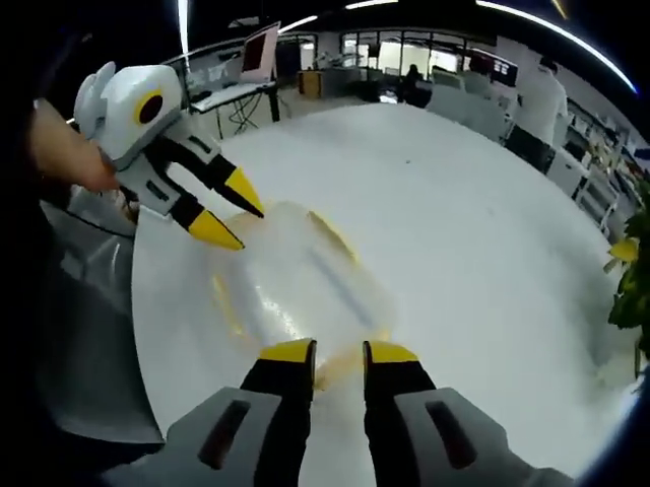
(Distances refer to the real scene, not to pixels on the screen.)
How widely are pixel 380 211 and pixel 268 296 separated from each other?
0.20 meters

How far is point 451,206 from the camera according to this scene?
0.33 metres

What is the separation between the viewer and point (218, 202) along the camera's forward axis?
348mm

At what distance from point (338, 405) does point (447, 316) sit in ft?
0.49

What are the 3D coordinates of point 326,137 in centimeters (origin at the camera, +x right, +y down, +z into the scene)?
(-1.8, -29.2, 52.1)

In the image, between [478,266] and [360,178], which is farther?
[360,178]

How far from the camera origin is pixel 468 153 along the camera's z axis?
1.641 ft

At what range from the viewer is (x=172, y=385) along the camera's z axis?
0.15 meters

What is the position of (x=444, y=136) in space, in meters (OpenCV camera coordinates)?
(0.369, -0.369, 0.580)

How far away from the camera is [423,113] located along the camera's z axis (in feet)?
2.58

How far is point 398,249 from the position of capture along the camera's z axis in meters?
0.27

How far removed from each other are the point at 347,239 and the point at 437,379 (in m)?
0.20

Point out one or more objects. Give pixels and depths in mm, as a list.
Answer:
- yellow latch (350, 357): 187 mm

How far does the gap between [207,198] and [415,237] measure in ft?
1.23

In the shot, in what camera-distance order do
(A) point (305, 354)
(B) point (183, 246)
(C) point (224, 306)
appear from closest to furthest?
(A) point (305, 354), (C) point (224, 306), (B) point (183, 246)

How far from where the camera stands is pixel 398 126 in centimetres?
61.0

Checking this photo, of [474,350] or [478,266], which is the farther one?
[478,266]

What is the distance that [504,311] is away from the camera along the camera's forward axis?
0.20 meters
